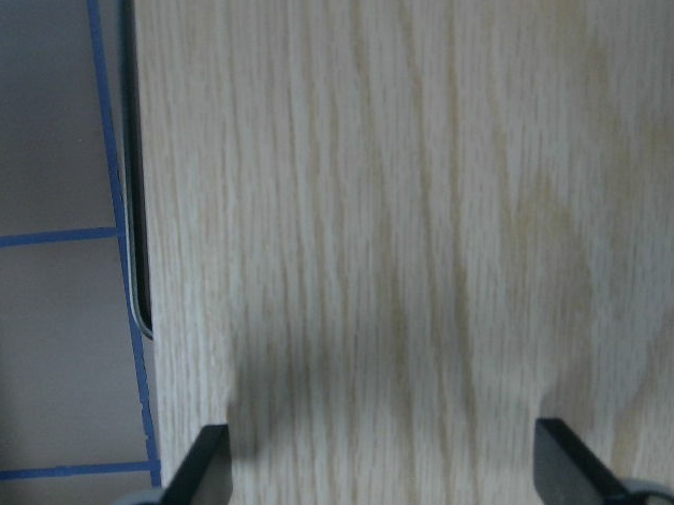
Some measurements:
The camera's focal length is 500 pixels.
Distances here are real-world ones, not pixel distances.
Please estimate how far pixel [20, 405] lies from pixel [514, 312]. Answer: about 52.5 cm
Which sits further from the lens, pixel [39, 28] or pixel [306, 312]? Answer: pixel [39, 28]
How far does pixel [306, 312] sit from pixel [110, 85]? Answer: about 41.0 cm
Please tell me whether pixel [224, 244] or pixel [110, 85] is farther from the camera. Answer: pixel [110, 85]
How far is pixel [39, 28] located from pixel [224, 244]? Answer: about 44.3 cm
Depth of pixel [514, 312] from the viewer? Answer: about 14.7 cm
